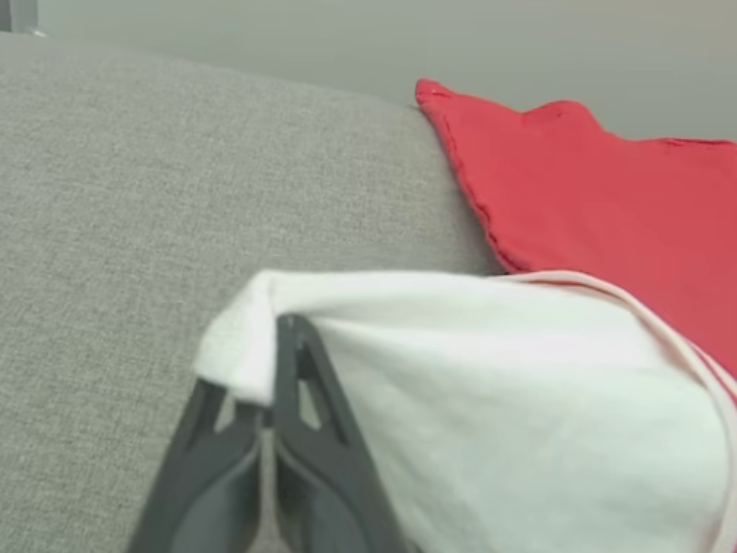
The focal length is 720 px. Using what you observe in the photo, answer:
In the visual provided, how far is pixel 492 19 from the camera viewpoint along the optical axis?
2.141 ft

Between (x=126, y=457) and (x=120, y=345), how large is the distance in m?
0.044

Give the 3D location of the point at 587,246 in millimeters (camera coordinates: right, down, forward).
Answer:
(92, -13, 326)

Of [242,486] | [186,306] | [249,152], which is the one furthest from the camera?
[249,152]

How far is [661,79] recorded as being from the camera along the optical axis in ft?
2.199

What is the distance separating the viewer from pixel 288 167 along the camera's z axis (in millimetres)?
344

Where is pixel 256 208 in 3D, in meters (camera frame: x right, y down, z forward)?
(-0.049, -0.030, 0.311)

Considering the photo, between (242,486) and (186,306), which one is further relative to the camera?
(186,306)

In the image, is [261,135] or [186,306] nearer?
[186,306]

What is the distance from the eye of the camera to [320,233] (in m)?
0.307

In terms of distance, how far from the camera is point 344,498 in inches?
2.86

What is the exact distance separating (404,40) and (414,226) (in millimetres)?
395

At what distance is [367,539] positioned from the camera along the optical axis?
69 millimetres

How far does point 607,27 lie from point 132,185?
1.601 feet

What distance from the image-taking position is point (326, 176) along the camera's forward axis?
345mm

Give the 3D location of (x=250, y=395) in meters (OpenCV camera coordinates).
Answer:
(-0.014, 0.014, 0.082)

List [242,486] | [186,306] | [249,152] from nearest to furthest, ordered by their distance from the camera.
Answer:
[242,486] < [186,306] < [249,152]

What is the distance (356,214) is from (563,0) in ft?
1.343

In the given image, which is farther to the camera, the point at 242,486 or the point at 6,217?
the point at 6,217

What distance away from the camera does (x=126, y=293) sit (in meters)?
0.252

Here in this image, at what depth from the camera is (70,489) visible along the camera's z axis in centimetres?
19.2

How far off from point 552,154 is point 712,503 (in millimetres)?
289

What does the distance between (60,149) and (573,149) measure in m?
0.269
